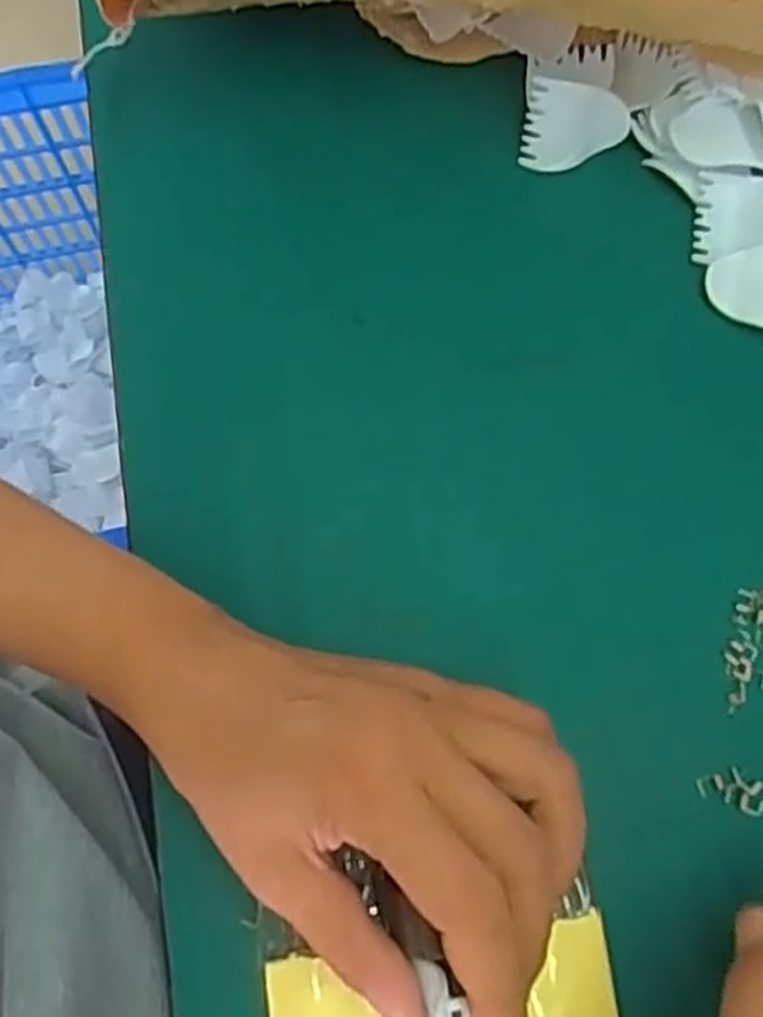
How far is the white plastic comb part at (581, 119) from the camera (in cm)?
41.0
